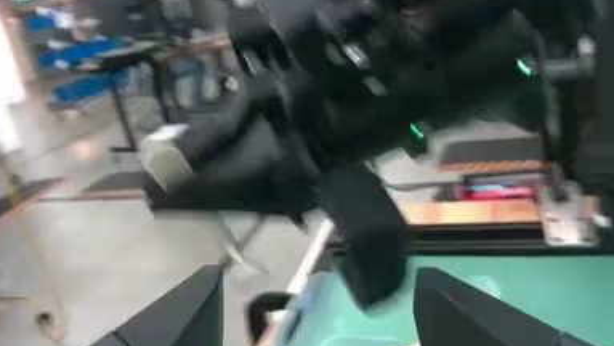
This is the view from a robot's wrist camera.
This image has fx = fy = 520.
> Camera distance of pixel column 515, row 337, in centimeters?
About 7 centimeters.
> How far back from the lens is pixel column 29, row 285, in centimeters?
About 268 centimeters.
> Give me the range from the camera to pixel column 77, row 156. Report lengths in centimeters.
About 490 centimeters.
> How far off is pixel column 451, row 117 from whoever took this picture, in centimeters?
About 26 centimeters.
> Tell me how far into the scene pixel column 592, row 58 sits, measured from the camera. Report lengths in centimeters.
About 55 centimeters.
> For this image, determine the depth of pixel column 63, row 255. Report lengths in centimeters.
About 296 centimeters.
